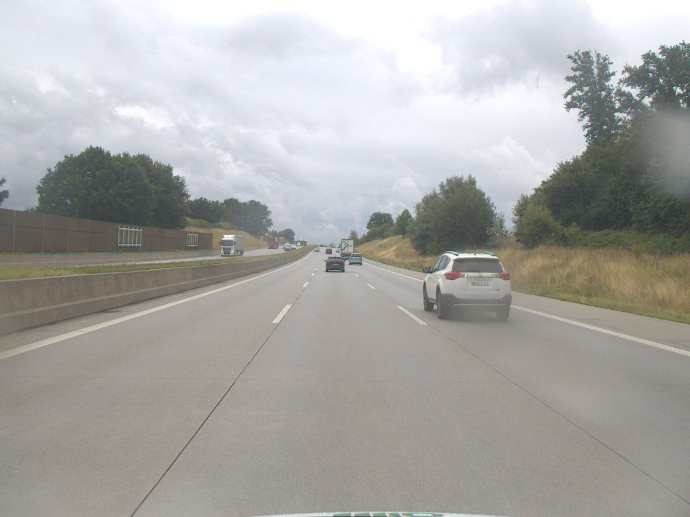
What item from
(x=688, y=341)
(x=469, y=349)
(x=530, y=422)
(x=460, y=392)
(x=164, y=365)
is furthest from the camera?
(x=688, y=341)

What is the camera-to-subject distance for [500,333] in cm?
1452

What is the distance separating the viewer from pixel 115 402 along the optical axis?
7210mm

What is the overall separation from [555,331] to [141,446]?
11.0 m

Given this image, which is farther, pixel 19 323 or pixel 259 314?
pixel 259 314

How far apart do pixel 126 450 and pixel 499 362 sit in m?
6.34

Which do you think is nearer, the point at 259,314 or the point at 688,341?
the point at 688,341

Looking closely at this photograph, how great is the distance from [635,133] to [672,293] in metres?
50.5

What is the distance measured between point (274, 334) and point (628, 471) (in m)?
9.35

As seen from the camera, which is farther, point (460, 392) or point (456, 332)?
point (456, 332)

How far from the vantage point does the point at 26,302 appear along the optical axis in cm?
1434

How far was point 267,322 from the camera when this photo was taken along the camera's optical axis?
52.8 ft

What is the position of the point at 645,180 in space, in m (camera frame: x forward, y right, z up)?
(69.19, 30.05, 7.46)

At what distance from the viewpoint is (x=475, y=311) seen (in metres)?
15.8

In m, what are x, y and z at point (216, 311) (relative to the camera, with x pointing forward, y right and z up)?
(18.95, -3.49, -1.38)

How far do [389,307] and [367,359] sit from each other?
10.6 metres

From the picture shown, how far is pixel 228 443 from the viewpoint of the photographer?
5748 millimetres

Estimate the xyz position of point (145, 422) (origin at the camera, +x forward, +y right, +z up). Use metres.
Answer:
(6.46, -1.84, -1.45)

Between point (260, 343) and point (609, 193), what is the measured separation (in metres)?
71.5

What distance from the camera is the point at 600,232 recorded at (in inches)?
2887

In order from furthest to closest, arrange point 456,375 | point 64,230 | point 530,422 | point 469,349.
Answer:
point 64,230, point 469,349, point 456,375, point 530,422

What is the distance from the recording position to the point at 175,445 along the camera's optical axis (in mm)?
5615

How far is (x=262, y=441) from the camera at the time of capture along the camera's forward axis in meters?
5.77
